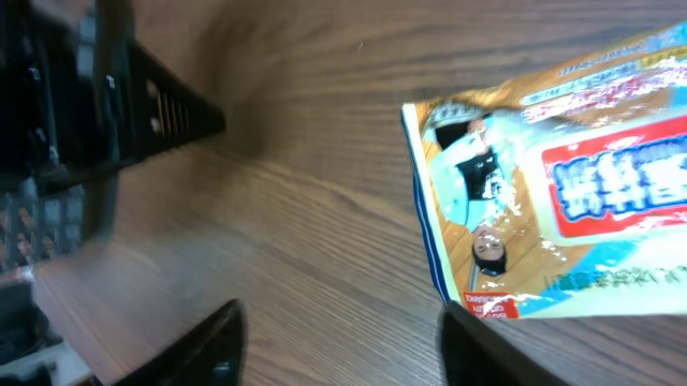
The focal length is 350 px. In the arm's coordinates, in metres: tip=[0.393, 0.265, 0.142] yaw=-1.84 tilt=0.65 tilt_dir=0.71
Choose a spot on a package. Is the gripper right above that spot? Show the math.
Package: at (550, 151)
Where the gripper would land: (466, 231)
Offset right in the picture ~ 0.043 m
Offset up in the picture ~ 0.049 m
Picture right, in the arm's axes = (cos(yaw), sin(yaw)) = (cos(-1.84), sin(-1.84)) = (-0.266, -0.964)
Picture up, in the arm's axes = (-sin(yaw), cos(yaw)) = (0.964, -0.266)
Move = offset right * picture right + offset up * picture up = 0.043 * (-0.266, -0.964) + 0.049 * (0.964, -0.266) = (0.036, -0.054) m
New position = tip + move = (0.393, 0.265) + (0.036, -0.054) = (0.429, 0.211) m
Distance to move = sqrt(0.036**2 + (-0.054)**2) = 0.065 m
Lined up (within 0.02 m)? 0.065 >= 0.02, so no
